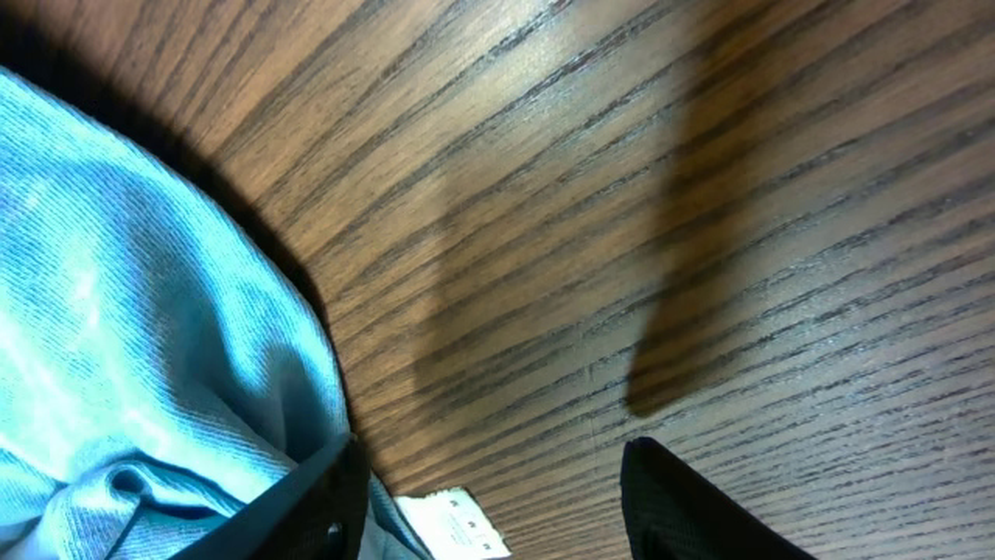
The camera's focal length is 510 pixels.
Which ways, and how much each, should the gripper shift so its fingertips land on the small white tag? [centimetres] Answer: left 1.2; down 4.5; forward 2.4
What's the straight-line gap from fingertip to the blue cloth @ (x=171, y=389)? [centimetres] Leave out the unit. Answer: 6.1
